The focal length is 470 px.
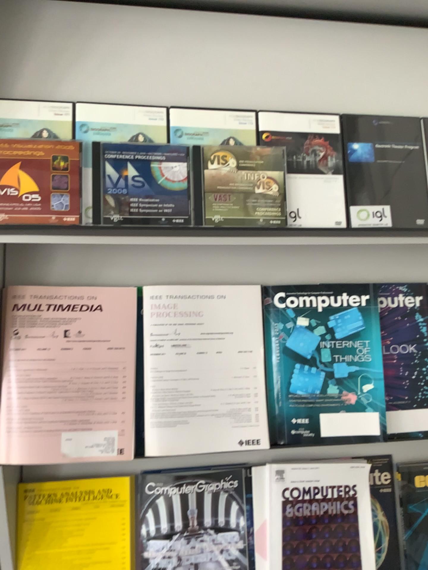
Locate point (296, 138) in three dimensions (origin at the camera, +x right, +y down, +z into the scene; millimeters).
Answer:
(129, -219, 735)

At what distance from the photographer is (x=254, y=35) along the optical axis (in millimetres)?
772

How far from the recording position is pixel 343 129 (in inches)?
29.6

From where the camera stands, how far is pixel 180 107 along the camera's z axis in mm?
727

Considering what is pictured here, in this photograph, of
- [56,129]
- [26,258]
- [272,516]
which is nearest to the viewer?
[56,129]

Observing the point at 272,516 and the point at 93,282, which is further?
the point at 272,516

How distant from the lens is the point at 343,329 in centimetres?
83

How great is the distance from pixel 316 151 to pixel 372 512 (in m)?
0.72

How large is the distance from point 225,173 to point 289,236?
5.6 inches

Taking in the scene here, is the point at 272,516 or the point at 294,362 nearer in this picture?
the point at 294,362

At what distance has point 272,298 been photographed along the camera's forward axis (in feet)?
2.75

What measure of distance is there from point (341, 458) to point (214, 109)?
718mm

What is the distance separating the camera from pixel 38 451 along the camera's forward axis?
731mm

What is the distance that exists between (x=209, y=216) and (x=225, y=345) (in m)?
0.23

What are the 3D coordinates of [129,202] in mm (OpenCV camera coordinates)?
(-120, -109, 677)

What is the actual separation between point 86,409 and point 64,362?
8cm

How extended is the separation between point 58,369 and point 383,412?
56cm

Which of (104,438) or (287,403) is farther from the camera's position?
(287,403)

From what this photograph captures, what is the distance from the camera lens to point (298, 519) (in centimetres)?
92

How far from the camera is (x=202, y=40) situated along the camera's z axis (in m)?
0.76

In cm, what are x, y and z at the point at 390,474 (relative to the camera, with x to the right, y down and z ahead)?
(37, 40, 98)

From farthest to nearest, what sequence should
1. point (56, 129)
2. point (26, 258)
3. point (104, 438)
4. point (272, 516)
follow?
point (272, 516), point (26, 258), point (104, 438), point (56, 129)

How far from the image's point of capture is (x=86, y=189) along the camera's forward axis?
675 mm
